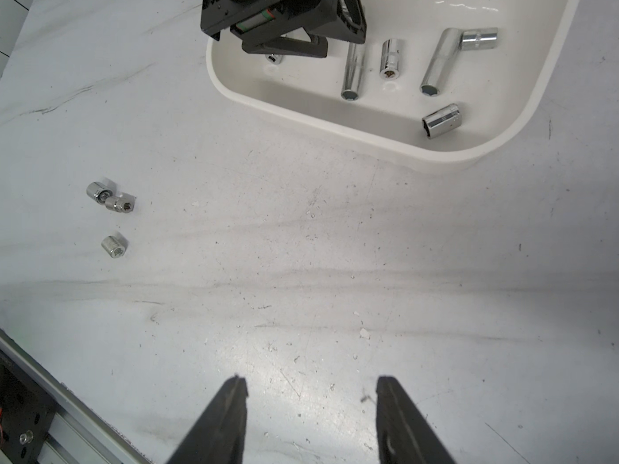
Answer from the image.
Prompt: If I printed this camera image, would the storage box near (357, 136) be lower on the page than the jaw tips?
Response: No.

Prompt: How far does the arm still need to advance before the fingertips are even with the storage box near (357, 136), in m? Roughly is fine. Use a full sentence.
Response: The fingertips would draw even with the storage box near (357, 136) after a forward move of 0.14 metres.

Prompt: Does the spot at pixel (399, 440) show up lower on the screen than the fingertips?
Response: Yes.

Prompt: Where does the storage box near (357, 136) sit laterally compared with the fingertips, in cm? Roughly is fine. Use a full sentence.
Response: The arm's lateral step to align the jaws with the storage box near (357, 136) is 3 centimetres to the right.

